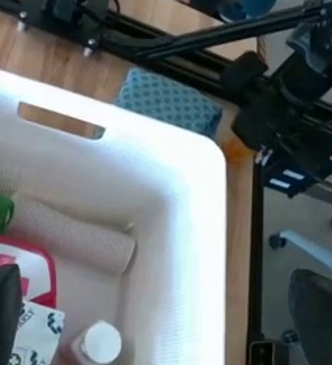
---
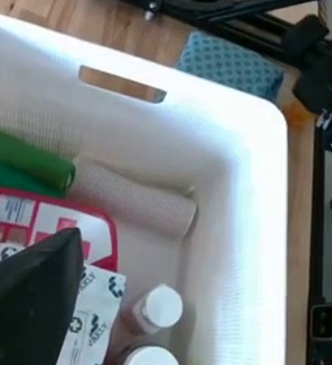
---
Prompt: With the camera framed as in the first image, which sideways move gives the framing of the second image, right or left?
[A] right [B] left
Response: [B]

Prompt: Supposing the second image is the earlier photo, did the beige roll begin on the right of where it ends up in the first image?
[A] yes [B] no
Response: [A]

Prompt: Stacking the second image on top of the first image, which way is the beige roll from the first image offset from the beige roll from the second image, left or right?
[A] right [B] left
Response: [B]

